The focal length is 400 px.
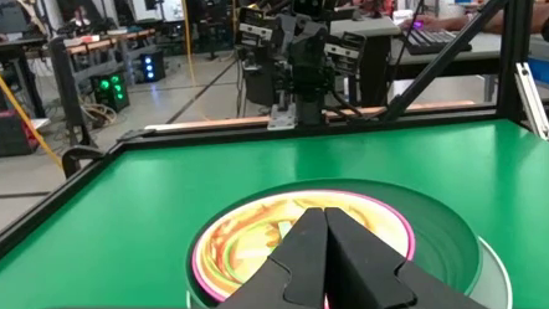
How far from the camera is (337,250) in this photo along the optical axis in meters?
0.085

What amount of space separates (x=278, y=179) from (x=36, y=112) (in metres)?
4.684

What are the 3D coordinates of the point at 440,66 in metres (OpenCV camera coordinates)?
(0.301, -0.160, 0.722)

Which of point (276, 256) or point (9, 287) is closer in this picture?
point (276, 256)

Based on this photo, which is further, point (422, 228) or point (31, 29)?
point (31, 29)

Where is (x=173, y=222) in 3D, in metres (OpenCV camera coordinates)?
(-0.123, 0.084, 0.494)

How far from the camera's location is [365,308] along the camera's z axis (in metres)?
0.069

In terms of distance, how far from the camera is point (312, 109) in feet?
2.470

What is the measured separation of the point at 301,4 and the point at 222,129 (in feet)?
1.068

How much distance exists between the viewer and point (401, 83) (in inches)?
44.45

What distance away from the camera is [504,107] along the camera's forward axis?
71.3 centimetres

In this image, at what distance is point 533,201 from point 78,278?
1.611 ft

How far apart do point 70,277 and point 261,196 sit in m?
0.210

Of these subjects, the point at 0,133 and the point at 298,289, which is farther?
the point at 0,133

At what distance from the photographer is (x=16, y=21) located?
382.4 centimetres

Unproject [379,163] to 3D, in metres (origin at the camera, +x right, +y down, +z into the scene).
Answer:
(0.156, 0.013, 0.594)

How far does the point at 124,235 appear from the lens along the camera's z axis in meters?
0.478

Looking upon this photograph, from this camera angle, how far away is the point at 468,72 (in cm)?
104.2

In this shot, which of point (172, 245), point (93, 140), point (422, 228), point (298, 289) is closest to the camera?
point (298, 289)

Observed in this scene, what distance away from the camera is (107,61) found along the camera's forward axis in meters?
4.708

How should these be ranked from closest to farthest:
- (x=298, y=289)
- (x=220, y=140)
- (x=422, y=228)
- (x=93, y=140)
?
1. (x=298, y=289)
2. (x=422, y=228)
3. (x=220, y=140)
4. (x=93, y=140)

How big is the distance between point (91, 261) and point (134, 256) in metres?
0.048

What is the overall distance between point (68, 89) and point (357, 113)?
3124 mm
